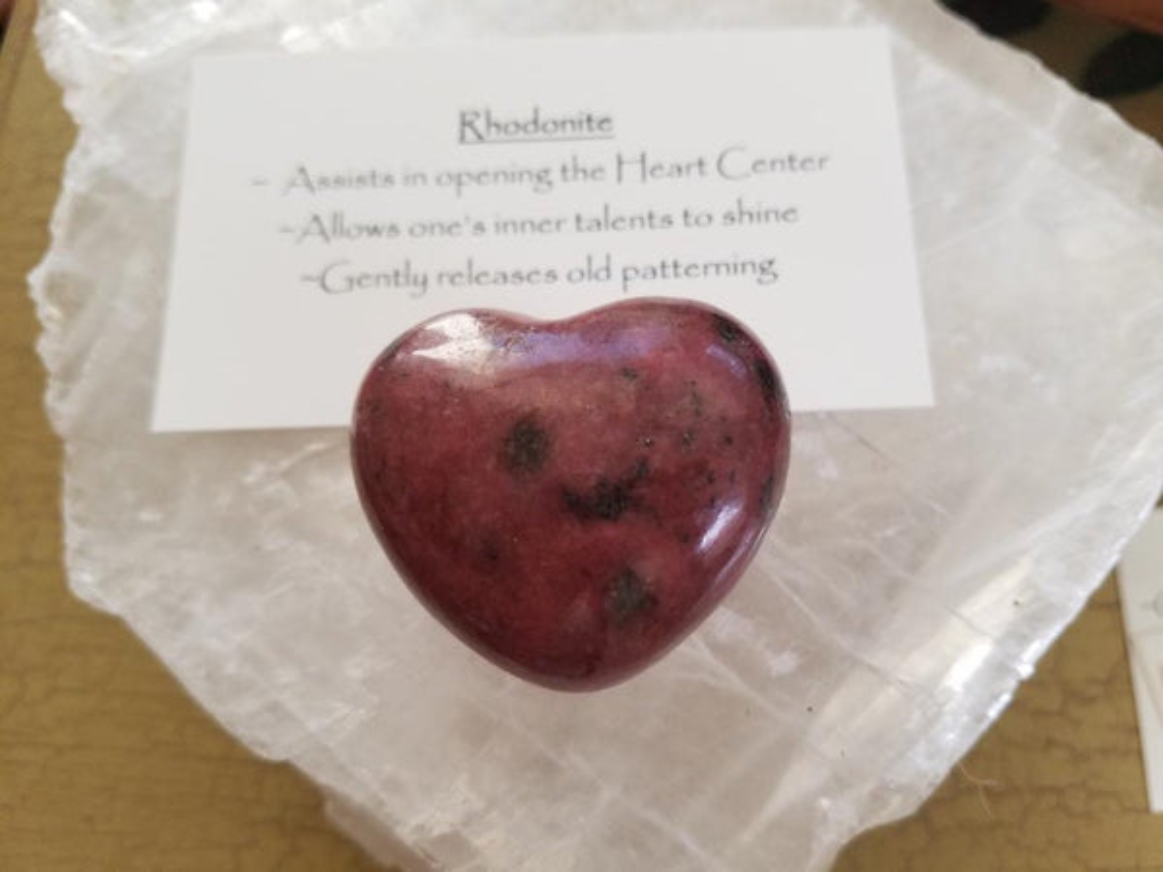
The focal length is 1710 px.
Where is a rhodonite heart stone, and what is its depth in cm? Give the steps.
Location: (570, 479)
Opposite edges: (365, 498), (787, 452)
Span in pixels = sqrt((787 - 365)^2 + (498 - 452)^2) = 424 px
True span: about 4.2 cm
Depth = focal length * true span / span in pixels = 1710 * 4.2 / 424 = 16.9 cm
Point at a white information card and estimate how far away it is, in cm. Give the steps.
Location: (537, 212)
Opposite edges: (177, 235), (904, 183)
Span in pixels = sqrt((904 - 177)^2 + (235 - 183)^2) = 729 px
True span: about 9.3 cm
Depth = focal length * true span / span in pixels = 1710 * 9.3 / 729 = 21.8 cm
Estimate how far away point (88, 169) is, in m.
0.221
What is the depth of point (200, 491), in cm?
20.7
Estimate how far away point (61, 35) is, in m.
0.226
